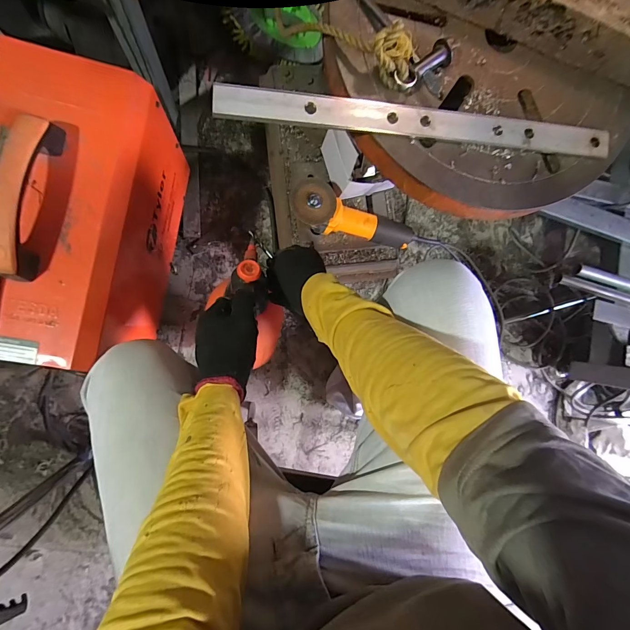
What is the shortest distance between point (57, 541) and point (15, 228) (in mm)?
744

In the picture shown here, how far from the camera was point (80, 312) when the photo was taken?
0.459 metres

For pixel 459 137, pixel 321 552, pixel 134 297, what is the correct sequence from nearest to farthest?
1. pixel 459 137
2. pixel 321 552
3. pixel 134 297

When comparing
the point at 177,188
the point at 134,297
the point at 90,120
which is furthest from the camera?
the point at 177,188

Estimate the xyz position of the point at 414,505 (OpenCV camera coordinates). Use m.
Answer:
(0.100, 0.193, 0.346)

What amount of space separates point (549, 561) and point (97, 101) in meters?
0.669

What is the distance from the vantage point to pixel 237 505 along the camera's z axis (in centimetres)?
33.5

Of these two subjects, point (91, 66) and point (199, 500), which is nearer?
point (199, 500)

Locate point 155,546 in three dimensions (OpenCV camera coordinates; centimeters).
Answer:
(-13.2, 19.1, 28.3)

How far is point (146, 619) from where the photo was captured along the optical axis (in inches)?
9.73

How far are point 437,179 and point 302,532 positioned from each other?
0.362 m

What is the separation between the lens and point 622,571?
0.529 ft

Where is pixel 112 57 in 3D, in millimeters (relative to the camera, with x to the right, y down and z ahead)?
(-418, -530, 705)

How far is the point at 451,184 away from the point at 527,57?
144 mm

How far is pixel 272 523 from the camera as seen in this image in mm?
356

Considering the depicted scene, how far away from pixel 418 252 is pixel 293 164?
15.71 inches

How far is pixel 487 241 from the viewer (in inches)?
38.13

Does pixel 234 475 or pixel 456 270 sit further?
pixel 456 270

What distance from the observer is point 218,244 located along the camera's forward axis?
2.762 feet

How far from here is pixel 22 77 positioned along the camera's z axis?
0.457m

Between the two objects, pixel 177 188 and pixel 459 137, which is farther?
pixel 177 188

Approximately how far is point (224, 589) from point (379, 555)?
151 millimetres

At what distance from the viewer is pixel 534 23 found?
0.290 metres
